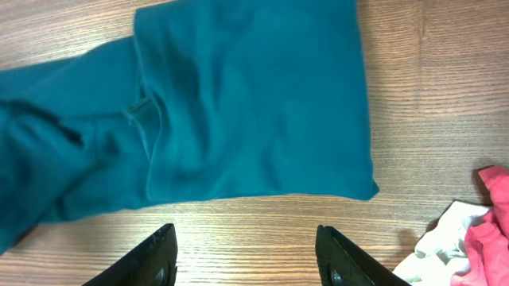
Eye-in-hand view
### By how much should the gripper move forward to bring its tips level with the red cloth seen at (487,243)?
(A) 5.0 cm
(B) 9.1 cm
(B) 9.1 cm

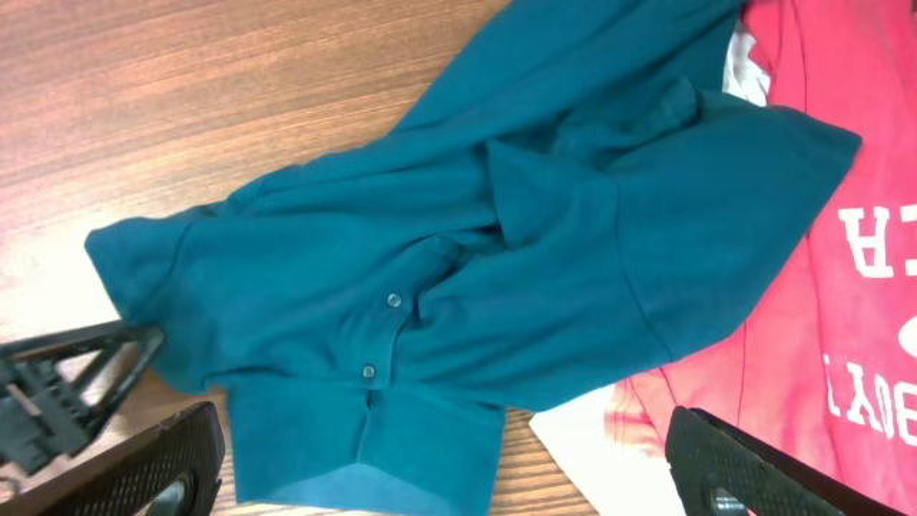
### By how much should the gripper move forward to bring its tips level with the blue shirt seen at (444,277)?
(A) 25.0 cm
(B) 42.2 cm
(A) 25.0 cm

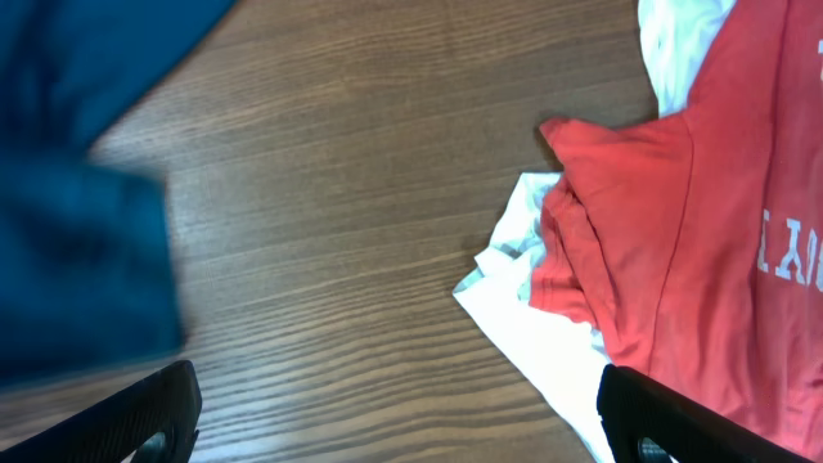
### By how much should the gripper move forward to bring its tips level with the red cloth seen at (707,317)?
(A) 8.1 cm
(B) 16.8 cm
(B) 16.8 cm

